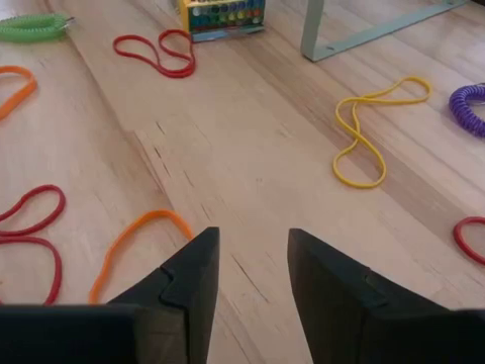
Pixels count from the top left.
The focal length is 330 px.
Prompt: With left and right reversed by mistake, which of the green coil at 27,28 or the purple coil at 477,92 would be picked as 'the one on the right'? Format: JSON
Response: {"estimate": "the green coil"}

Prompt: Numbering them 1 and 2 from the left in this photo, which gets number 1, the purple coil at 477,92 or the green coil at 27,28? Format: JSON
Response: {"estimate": "the green coil"}

